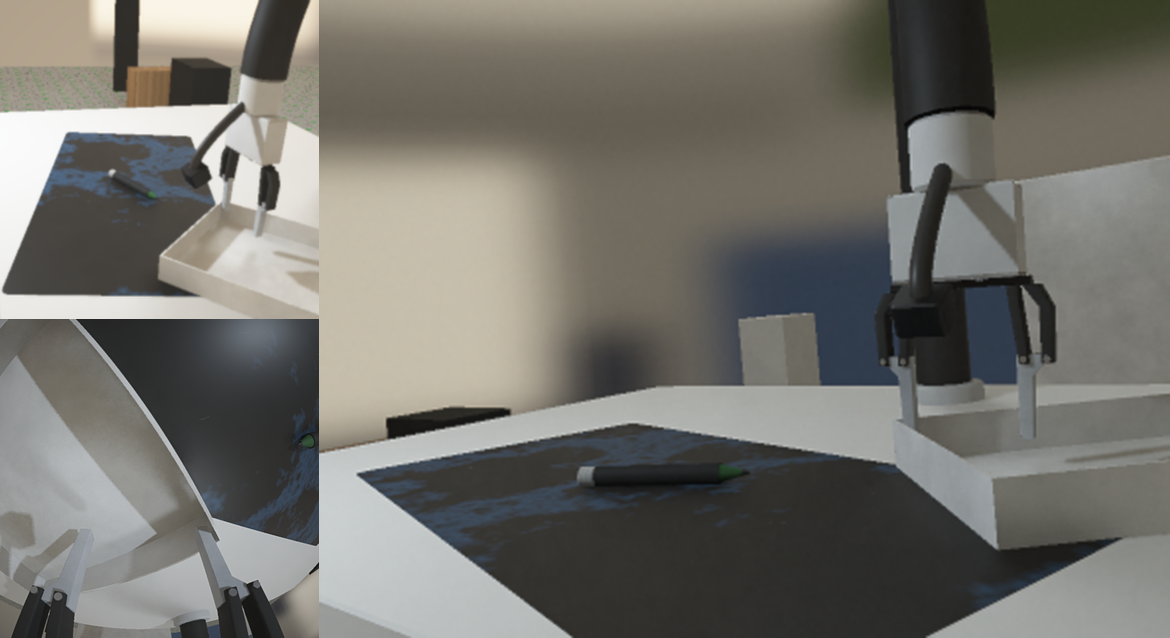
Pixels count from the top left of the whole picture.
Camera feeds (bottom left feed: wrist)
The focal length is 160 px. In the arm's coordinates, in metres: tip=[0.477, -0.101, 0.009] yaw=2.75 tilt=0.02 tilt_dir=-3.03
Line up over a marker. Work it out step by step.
Marker: pixel (317, 438)
Spot straight below the gripper: (143, 516)
Offset right in the picture ≈ 0.169 m
Offset up in the picture ≈ 0.076 m
Picture right, in the arm's axes = (cos(yaw), sin(yaw)) = (cos(2.75), sin(2.75)) = (-0.924, 0.382)
Picture up, in the arm's axes = (-sin(yaw), cos(yaw)) = (-0.382, -0.924)
Move = offset right * picture right + offset up * picture up = 0.169 * (-0.924, 0.382) + 0.076 * (-0.382, -0.924) = (-0.185, -0.006) m
New position = tip + move = (0.477, -0.101) + (-0.185, -0.006) = (0.292, -0.107) m
Length of the move = sqrt((-0.185)^2 + (-0.006)^2) = 0.185 m
Lined up before the move (within 0.02 m)? 0.185 >= 0.02, so no
